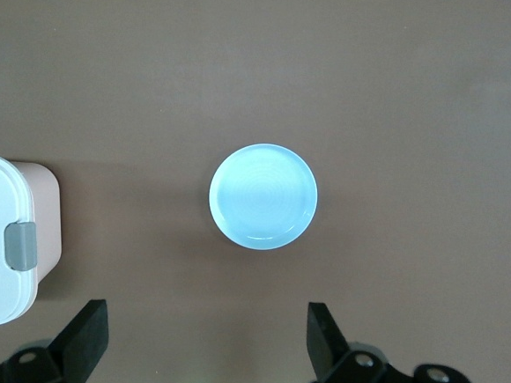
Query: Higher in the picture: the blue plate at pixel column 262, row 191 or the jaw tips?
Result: The blue plate at pixel column 262, row 191
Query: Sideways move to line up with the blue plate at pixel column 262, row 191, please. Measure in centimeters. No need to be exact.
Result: Right: 7 centimeters
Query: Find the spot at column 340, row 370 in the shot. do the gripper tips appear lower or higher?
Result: Higher
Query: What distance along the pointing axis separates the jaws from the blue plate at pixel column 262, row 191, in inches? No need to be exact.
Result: 17 inches
